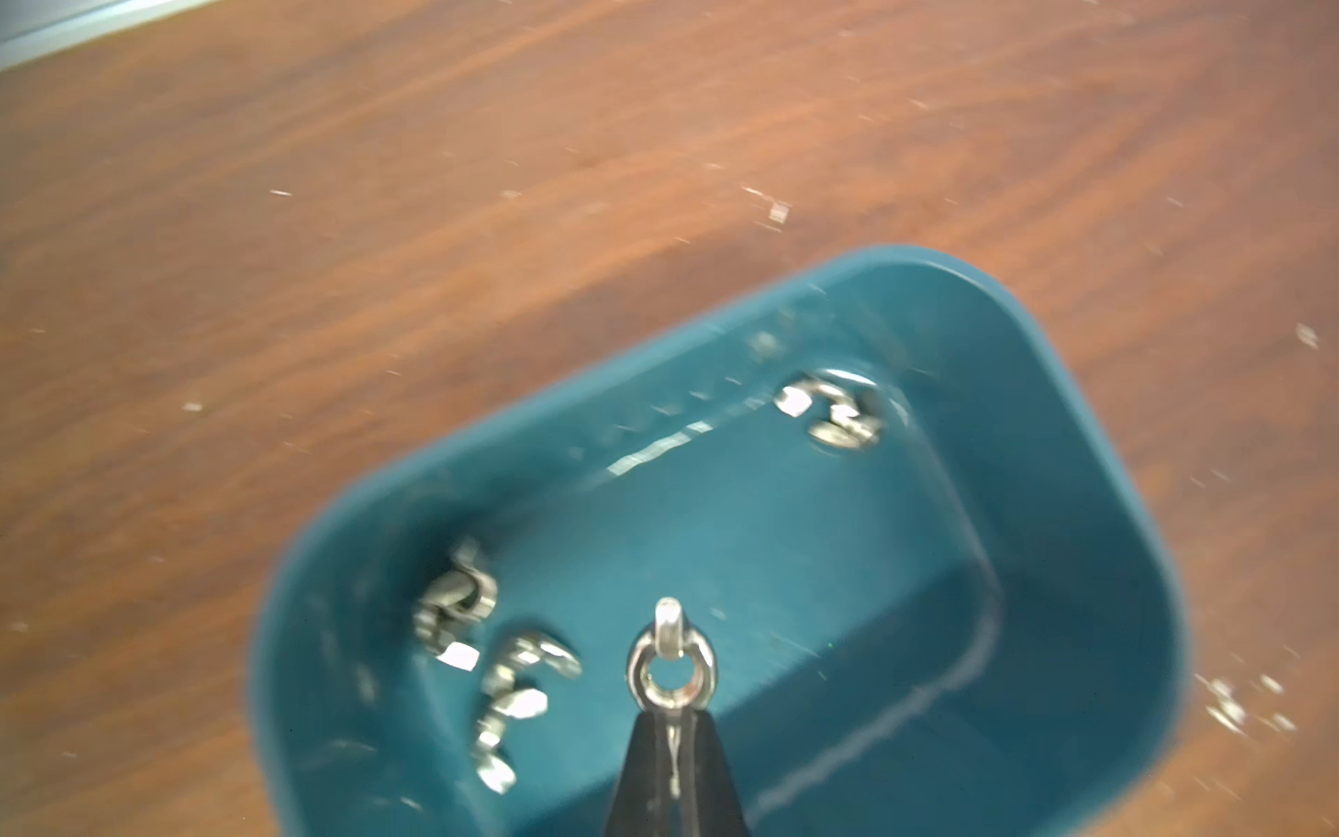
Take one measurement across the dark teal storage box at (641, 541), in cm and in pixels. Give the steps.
Actual span ≈ 24.4 cm
Edges: (297, 541), (1158, 541)
Span in pixels = 1158 - 297 = 861 px
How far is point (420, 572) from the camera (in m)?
0.16
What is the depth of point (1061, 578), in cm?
17.4
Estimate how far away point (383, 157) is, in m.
0.21
